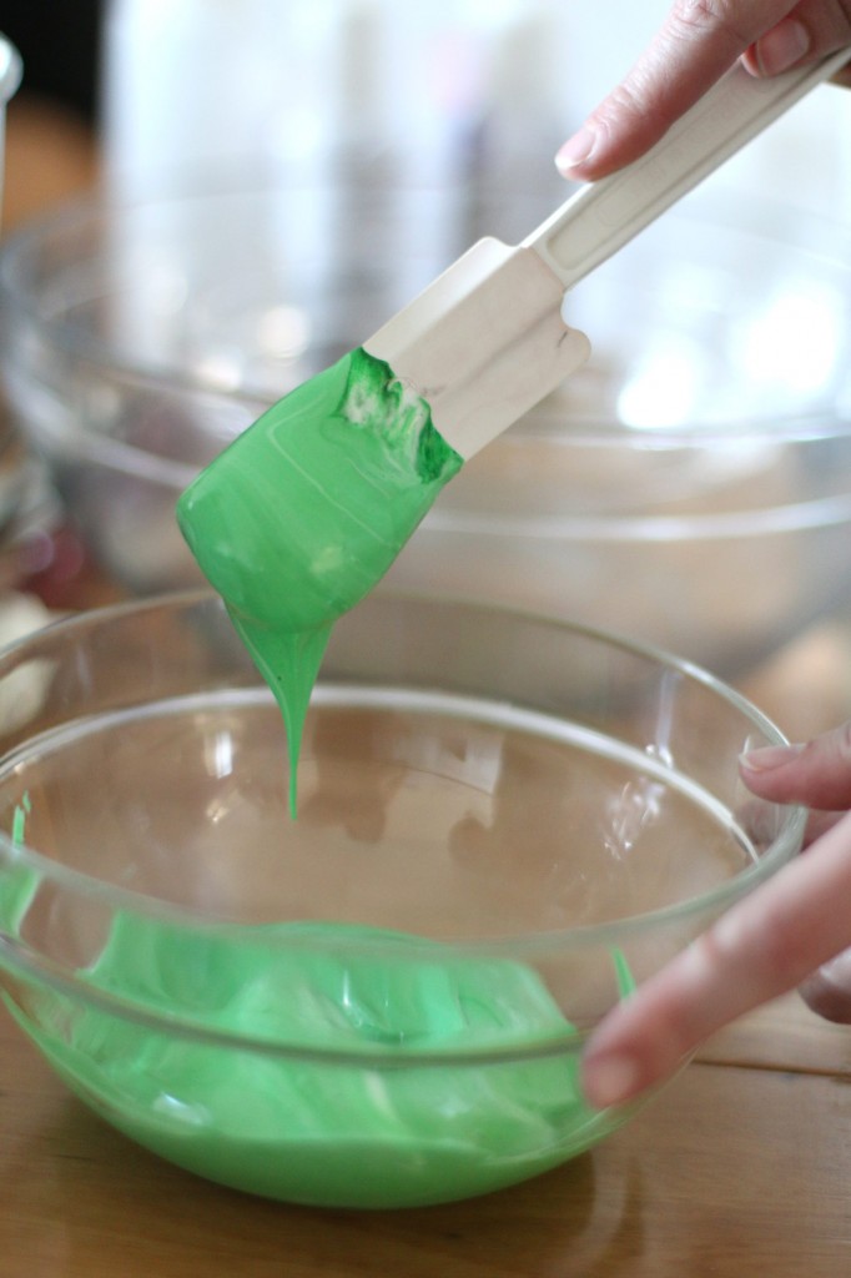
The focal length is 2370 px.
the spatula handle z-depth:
51 cm
